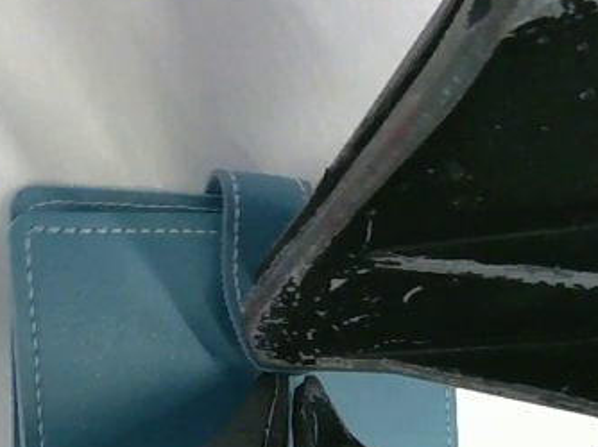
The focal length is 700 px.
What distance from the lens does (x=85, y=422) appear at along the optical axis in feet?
0.413

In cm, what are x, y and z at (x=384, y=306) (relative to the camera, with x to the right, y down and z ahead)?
(1.4, 1.4, 11.6)

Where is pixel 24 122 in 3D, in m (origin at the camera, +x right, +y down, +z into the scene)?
(-0.054, -0.020, 0.139)

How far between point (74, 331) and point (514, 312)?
77mm

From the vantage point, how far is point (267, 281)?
4.89 inches

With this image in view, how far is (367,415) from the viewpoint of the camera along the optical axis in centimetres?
15.6

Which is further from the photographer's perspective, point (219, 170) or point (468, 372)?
point (219, 170)

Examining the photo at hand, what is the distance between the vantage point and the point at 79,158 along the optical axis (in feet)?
0.472

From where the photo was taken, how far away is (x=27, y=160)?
13.8 centimetres

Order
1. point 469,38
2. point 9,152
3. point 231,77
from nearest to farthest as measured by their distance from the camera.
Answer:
point 469,38, point 9,152, point 231,77

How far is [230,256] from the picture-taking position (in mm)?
140

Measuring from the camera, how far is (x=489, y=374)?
0.112m

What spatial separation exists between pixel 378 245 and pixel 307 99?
7.3 centimetres

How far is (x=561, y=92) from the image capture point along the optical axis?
9.0 cm

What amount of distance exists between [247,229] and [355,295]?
34 mm

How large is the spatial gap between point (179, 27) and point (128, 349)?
0.236 ft

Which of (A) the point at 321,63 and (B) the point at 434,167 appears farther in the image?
(A) the point at 321,63

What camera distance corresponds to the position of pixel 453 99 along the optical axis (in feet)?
0.295

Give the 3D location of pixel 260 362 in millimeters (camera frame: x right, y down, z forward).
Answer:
(-8, 27, 134)

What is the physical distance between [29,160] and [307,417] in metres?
0.075

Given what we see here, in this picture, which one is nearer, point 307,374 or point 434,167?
point 434,167

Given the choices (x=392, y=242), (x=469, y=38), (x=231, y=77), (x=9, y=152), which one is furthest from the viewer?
(x=231, y=77)

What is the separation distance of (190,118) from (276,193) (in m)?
0.027
